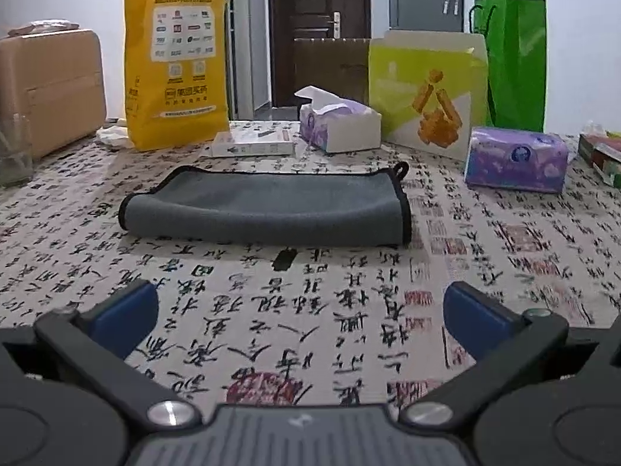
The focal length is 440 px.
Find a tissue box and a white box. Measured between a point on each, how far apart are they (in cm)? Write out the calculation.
Tissue box: pixel (335, 124), depth ≈ 68.0 cm
White box: pixel (237, 142), depth ≈ 68.7 cm
Gap across the image ≈ 15.7 cm
Depth gap = 68.7 − 68.0 = 0.7 cm
Distance = √(gap across the image² + depth gap²) = √(15.7² + 0.7²) = 15.7 cm
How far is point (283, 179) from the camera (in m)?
0.55
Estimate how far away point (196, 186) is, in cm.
52.3
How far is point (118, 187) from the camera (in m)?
0.56
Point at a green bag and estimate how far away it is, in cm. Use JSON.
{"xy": [513, 25], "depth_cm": 61.5}
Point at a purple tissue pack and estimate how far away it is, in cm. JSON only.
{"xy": [507, 158], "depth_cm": 51.1}
